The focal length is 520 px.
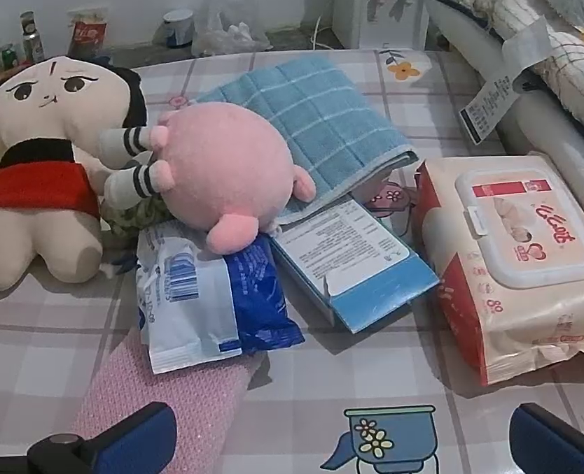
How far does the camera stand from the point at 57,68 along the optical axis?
1.312 feet

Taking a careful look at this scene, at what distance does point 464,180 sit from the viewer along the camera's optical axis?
14.29 inches

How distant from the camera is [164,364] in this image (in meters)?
0.261

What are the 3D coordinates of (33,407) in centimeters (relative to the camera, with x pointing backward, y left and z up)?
(-28.8, 16.4, -10.0)

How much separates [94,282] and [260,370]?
14.6 cm

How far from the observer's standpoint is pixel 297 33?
1.670m

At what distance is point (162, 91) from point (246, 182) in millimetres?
321

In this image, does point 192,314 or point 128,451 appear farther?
point 192,314

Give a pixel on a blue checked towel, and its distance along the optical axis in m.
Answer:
(328, 119), 0.395 m

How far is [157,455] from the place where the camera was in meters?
0.114

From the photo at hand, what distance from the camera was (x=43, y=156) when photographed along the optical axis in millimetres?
360

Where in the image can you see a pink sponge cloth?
(167, 399)

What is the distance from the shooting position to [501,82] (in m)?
0.435

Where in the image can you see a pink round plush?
(223, 161)

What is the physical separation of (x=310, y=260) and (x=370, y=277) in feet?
0.137

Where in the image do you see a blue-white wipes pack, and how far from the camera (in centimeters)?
(209, 294), 27.0 centimeters

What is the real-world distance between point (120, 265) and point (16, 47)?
1.575m

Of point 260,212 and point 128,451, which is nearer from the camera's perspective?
point 128,451

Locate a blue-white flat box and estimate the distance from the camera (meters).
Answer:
(356, 266), 0.340 meters

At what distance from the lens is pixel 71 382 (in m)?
0.302

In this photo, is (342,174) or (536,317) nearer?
(536,317)

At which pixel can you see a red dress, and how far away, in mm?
(44, 175), 355 mm

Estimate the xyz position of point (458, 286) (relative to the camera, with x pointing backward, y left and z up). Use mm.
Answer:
(-306, -100, -29)
